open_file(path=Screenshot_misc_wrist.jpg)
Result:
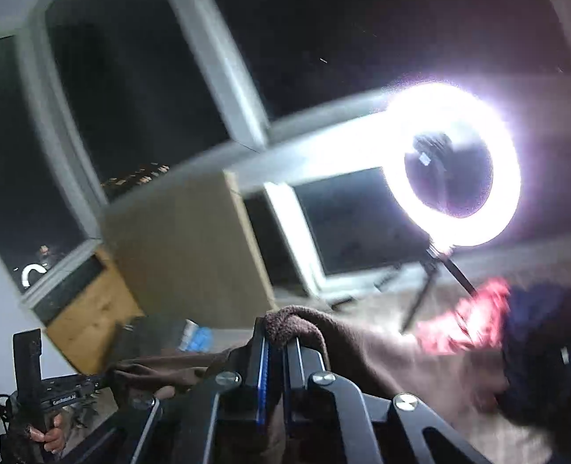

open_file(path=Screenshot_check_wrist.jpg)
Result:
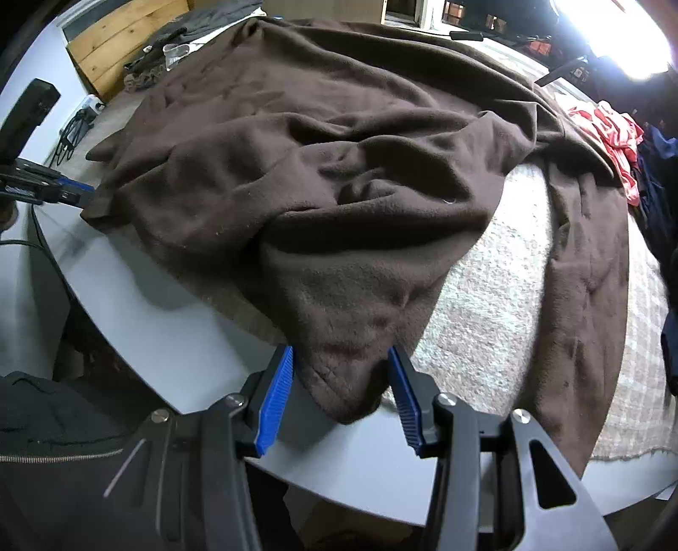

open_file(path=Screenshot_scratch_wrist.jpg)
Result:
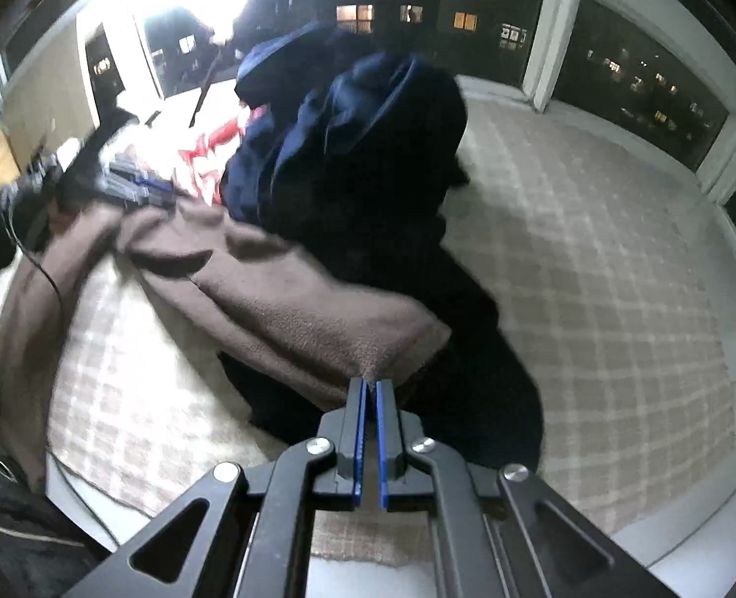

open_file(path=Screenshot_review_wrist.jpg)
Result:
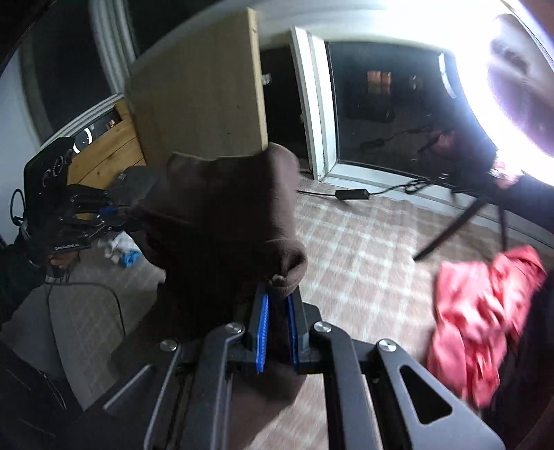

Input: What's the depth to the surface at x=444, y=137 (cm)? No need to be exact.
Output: 31
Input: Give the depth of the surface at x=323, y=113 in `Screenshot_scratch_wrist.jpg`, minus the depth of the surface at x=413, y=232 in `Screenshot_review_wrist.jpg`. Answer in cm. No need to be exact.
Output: -13
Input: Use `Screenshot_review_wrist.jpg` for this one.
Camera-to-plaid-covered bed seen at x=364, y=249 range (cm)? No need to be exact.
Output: 32
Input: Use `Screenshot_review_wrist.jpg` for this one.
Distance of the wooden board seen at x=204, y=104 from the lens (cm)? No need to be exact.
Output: 41
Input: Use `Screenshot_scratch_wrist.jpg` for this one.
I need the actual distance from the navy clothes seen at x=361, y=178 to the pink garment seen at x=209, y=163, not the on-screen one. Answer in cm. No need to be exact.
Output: 25
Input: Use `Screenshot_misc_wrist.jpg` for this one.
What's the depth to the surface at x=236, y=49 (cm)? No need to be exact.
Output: 51
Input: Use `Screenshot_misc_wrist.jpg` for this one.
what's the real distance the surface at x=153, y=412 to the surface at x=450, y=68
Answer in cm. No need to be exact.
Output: 65
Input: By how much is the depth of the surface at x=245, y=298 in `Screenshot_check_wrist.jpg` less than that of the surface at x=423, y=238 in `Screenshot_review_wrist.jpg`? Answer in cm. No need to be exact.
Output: 15
